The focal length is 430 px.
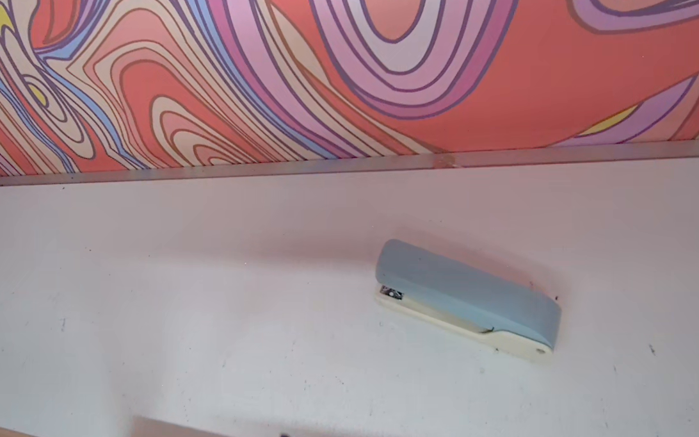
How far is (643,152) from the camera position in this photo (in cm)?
48.9

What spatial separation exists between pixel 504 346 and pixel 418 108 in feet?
0.815

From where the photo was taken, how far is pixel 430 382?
15.34 inches

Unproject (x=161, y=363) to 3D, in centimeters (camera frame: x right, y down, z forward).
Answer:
(-20.3, 14.5, 43.4)

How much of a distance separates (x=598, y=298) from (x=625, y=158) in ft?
0.527

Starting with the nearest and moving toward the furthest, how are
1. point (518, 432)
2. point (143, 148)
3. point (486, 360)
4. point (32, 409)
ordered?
point (518, 432), point (486, 360), point (32, 409), point (143, 148)

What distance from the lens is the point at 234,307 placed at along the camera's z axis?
0.456 meters

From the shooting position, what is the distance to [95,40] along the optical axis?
1.508 feet

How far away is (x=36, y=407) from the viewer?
427 mm

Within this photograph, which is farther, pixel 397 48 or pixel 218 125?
pixel 218 125

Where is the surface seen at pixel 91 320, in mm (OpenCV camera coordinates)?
(-312, 115, 476)

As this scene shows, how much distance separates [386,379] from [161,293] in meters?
0.273

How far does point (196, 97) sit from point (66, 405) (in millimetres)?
360

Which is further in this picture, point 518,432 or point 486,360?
point 486,360

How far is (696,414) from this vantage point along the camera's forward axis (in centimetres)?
35.5

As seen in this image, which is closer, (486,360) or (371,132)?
(486,360)

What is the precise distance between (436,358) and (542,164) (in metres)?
0.236

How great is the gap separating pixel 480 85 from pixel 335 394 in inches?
12.65

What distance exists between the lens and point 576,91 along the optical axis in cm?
46.6

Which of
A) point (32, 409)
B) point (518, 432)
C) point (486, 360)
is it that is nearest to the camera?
point (518, 432)

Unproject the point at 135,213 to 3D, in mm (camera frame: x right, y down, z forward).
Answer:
(-298, -7, 555)

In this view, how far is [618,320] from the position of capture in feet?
1.301

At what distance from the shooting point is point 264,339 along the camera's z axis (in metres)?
0.432
